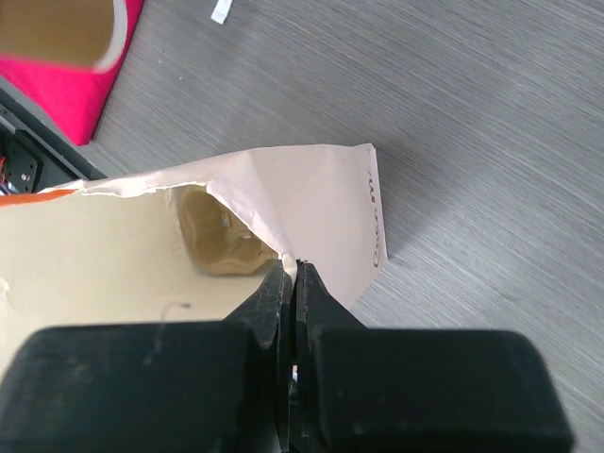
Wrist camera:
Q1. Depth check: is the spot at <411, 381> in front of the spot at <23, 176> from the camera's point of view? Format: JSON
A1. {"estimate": true}

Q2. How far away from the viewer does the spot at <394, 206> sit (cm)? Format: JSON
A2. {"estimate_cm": 35.4}

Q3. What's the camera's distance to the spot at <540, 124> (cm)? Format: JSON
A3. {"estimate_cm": 29.4}

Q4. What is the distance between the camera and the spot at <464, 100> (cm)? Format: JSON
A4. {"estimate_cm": 31.1}

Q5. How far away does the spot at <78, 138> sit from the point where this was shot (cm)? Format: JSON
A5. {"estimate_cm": 46.9}

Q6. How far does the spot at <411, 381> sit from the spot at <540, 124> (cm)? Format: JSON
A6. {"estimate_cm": 33.3}

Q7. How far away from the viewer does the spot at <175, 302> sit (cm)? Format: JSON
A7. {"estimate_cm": 29.8}

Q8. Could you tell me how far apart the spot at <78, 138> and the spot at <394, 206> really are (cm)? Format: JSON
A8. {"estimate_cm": 40.4}

